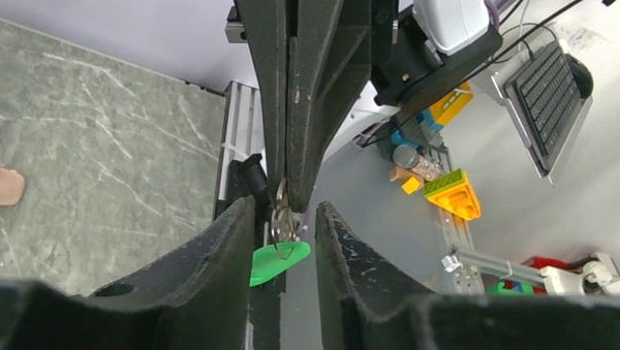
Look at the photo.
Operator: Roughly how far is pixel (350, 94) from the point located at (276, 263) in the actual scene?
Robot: 76 mm.
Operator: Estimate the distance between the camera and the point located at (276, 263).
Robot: 160 mm.
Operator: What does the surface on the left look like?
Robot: It is a grey surface with a marble-like pattern and pale veins.
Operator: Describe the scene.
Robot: Dark gripper fingers reach in from the bottom edge, and another black gripper comes down from the top, with a small green and metallic item between them. A grey marble-patterned surface is on the left. A keyboard and some colourful containers are on the right.
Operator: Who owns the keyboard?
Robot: The photo doesn't show who owns the keyboard, so I can't tell.
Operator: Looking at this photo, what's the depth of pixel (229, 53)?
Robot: 820 mm.
